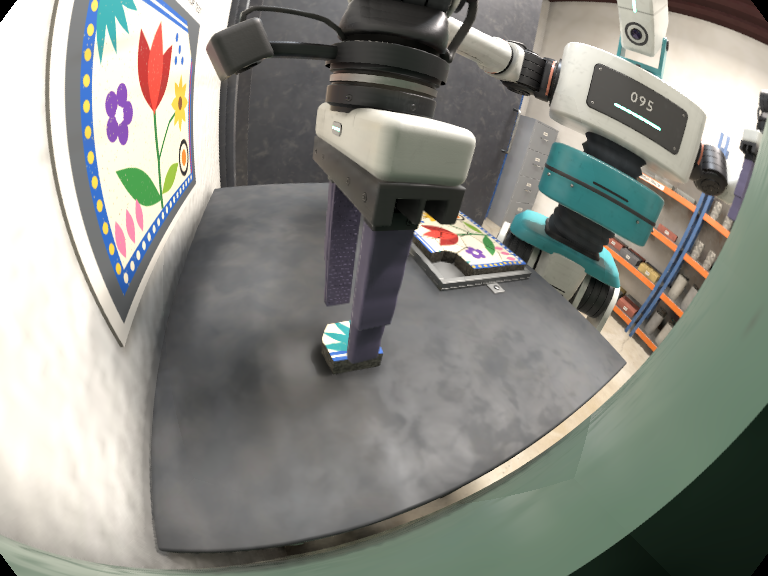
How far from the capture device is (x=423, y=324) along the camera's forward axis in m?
0.325

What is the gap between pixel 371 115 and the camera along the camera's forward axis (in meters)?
0.104

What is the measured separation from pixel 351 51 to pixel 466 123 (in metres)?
1.048

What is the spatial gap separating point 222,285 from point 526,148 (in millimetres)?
3110

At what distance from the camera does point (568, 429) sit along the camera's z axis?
1.051 m

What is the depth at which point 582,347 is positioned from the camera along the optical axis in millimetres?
335

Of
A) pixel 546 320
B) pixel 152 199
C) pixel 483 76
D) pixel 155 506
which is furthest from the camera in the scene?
pixel 483 76

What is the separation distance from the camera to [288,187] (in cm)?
62.4

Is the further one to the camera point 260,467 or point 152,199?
point 152,199

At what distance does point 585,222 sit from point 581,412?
118.4 cm

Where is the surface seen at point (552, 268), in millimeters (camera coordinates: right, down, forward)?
(404, -47, 590)

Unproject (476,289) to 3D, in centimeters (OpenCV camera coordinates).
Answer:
(13.8, 0.2, 40.4)

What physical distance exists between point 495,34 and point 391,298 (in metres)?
1.189

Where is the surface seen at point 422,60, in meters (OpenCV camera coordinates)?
(0.018, -0.108, 0.102)

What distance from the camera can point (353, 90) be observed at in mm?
113

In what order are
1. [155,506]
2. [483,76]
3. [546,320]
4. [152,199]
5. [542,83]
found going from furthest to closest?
1. [483,76]
2. [542,83]
3. [546,320]
4. [152,199]
5. [155,506]

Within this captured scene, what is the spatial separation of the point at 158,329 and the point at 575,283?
790 mm

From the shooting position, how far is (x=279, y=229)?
450 millimetres

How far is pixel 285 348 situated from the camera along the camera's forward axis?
0.858ft

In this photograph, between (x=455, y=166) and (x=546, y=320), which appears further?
(x=546, y=320)

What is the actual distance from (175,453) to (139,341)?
0.110m

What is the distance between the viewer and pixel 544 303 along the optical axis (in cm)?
40.8
